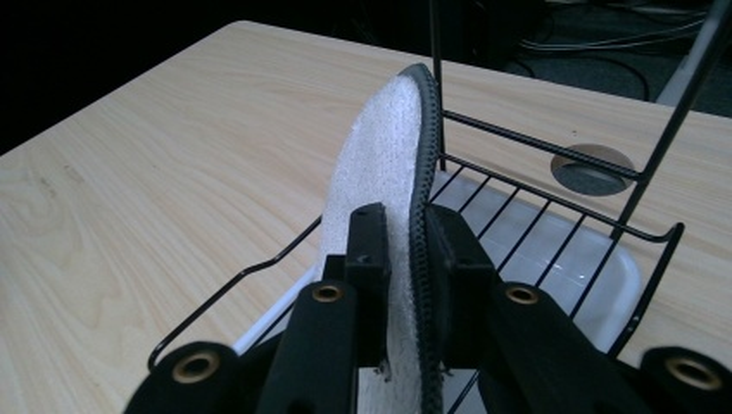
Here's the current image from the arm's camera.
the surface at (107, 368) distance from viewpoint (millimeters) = 226
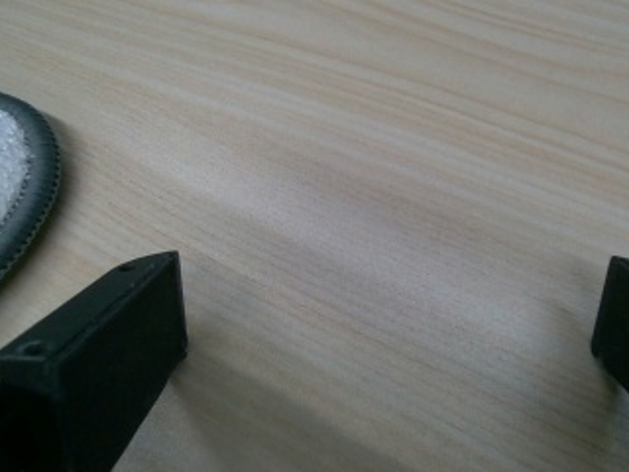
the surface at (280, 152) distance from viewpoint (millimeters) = 122
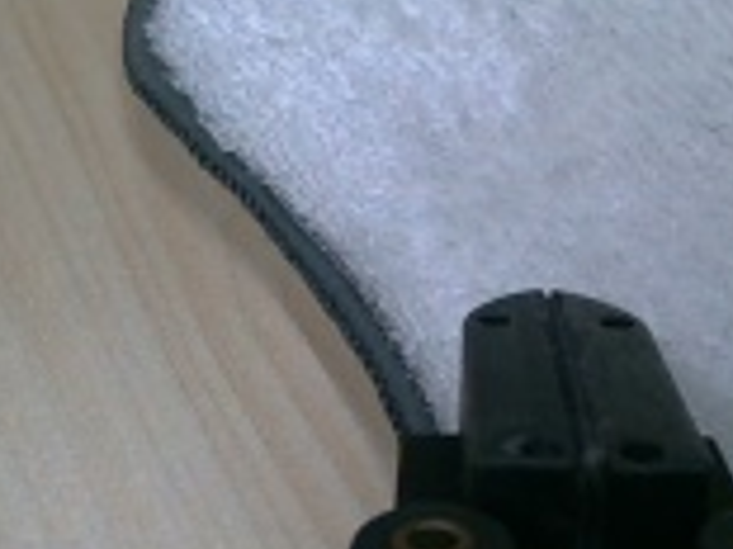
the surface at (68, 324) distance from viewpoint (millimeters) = 155
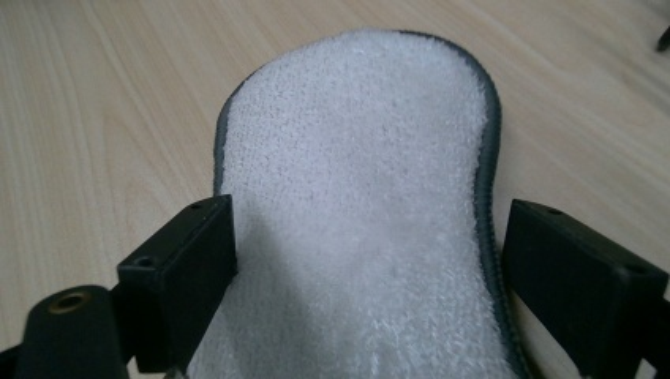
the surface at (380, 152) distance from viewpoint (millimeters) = 99
